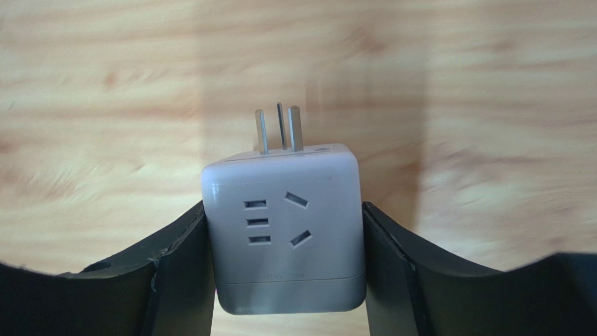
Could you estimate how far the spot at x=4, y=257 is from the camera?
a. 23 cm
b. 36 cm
a. 23 cm
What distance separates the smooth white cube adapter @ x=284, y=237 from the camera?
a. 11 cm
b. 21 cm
a. 11 cm
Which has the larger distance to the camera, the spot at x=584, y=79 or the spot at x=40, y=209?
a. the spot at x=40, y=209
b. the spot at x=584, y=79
a. the spot at x=40, y=209
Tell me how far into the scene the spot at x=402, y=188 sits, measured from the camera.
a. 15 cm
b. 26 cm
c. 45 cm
a. 15 cm
